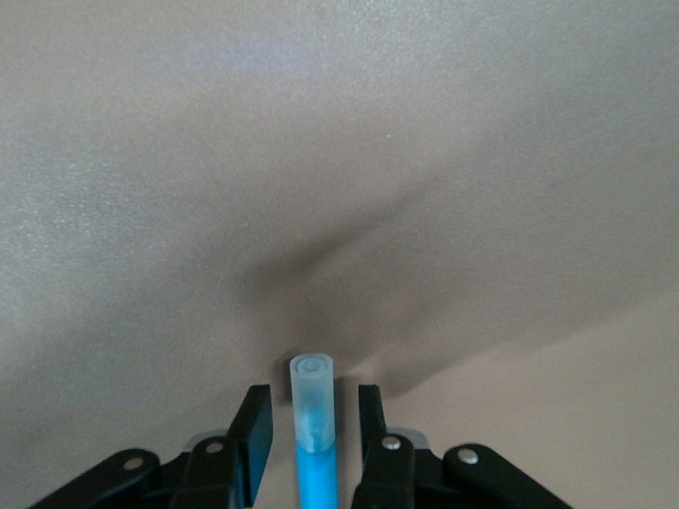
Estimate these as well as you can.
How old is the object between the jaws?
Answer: The photo can't show how old it is.
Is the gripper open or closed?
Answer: Partly open
I'm checking: the surface at (656,256) further than 4 inches from the camera?
Answer: yes
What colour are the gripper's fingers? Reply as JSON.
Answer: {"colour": "black"}
